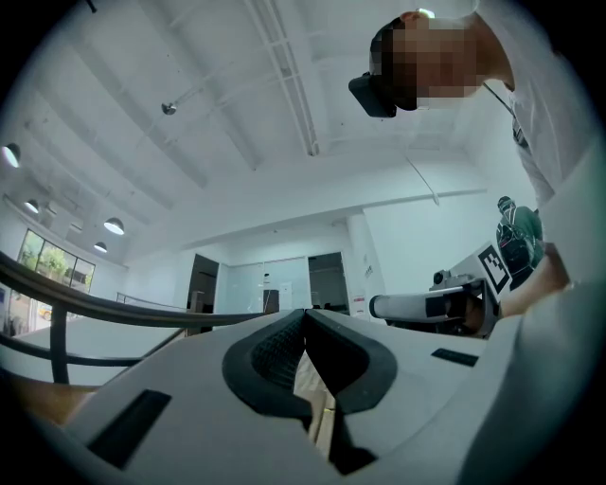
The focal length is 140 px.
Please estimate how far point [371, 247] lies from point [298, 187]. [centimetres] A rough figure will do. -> 167 cm
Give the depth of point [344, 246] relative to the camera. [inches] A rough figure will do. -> 175 in
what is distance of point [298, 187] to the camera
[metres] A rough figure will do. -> 2.58 m
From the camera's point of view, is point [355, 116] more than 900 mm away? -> yes
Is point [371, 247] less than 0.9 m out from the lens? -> no
